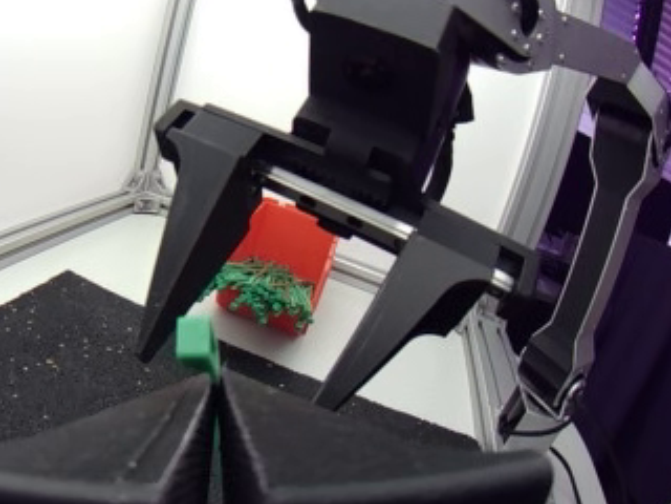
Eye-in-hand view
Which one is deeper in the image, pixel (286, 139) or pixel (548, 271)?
pixel (548, 271)

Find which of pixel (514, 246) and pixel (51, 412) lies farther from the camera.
pixel (51, 412)

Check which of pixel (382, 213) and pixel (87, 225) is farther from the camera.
pixel (87, 225)

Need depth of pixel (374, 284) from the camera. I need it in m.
0.903 meters

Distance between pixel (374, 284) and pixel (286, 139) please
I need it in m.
0.745 meters

